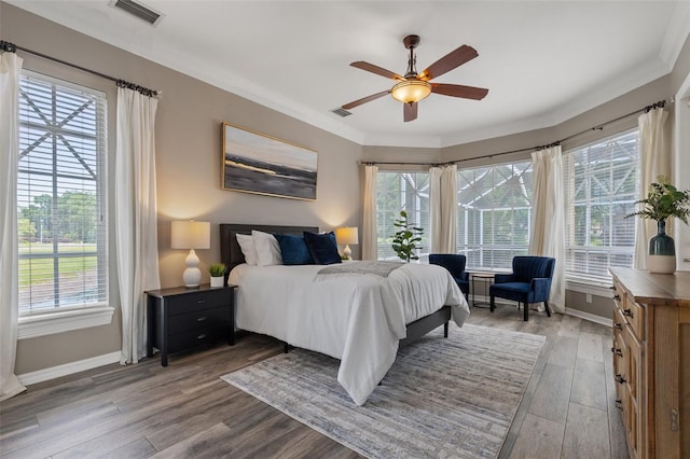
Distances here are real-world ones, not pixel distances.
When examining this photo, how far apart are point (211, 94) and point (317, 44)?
1428 mm

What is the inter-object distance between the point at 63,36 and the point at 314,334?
10.8 feet

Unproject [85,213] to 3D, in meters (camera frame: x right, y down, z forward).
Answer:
(-2.28, -0.14, 2.87)

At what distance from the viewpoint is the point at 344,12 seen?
2768mm

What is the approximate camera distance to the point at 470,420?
6.87ft

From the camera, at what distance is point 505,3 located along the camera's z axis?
8.75 feet

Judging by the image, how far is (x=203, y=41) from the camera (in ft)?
10.6

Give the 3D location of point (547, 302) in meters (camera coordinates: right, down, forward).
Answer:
(2.95, 1.06, 4.76)

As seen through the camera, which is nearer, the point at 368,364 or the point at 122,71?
the point at 368,364

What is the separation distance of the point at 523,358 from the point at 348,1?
3.57 m

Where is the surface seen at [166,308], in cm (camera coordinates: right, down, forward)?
(-159, 71, 291)

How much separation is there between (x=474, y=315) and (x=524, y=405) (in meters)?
2.70

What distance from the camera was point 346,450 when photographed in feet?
5.95

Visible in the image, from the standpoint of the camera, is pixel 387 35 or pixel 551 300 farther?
pixel 551 300

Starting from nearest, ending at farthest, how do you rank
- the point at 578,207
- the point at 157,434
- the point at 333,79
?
the point at 157,434 < the point at 333,79 < the point at 578,207

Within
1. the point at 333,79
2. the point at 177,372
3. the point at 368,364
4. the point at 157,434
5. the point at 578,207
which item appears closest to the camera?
the point at 157,434

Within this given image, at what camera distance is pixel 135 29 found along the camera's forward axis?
9.96 feet

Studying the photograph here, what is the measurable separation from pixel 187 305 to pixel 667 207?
379 centimetres

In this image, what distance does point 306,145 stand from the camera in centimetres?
507

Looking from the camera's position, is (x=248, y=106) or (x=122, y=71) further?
(x=248, y=106)

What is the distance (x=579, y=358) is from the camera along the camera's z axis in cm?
316

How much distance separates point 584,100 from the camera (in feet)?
14.9

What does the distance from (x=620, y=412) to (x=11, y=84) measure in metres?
4.84
